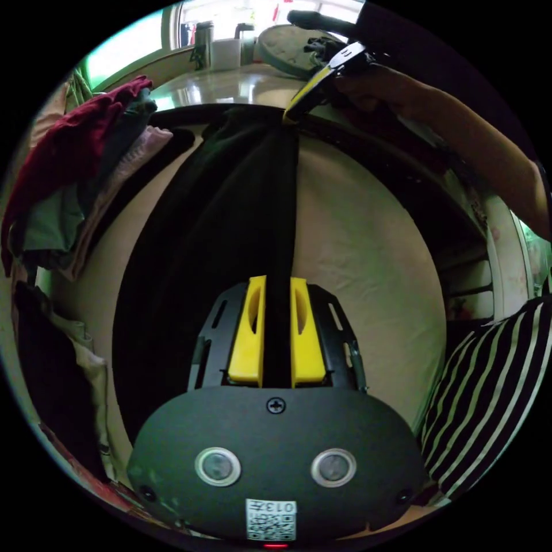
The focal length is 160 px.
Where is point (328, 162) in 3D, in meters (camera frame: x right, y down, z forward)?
(0.102, -0.246, 0.275)

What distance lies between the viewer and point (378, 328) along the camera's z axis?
23.6 cm

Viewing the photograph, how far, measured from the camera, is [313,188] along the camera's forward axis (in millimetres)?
258

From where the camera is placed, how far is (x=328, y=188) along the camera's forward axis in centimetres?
26.2

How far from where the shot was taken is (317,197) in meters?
0.255

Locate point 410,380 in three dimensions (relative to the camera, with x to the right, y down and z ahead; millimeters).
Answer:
(276, 209, 236)

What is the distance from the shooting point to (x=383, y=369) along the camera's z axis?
0.229 m

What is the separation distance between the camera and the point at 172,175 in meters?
0.260

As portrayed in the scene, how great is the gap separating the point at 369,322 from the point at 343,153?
1.191 ft

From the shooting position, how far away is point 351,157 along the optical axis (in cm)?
28.9

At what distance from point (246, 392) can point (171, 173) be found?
41.2cm

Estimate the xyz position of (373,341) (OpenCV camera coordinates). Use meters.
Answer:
(0.156, 0.100, 0.232)

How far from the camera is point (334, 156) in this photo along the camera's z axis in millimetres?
280

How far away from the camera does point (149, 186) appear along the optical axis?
247 millimetres

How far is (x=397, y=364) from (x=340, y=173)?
39.2 centimetres
